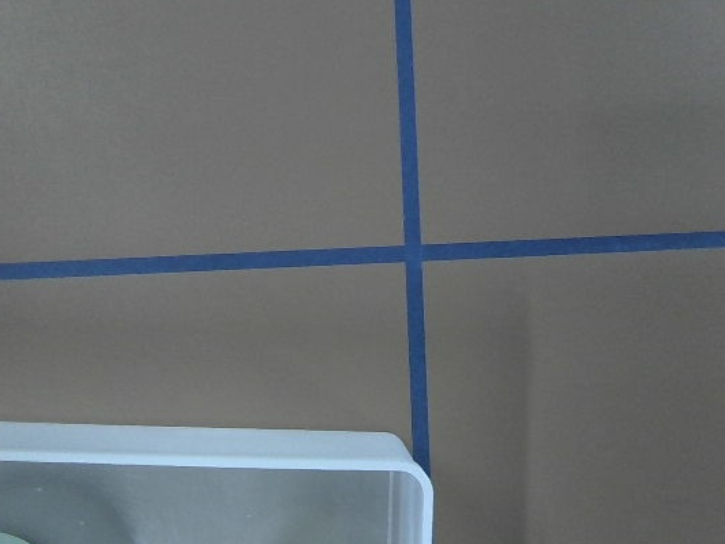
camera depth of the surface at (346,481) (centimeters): 37.0
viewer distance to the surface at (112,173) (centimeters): 38.5
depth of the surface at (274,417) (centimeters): 37.5
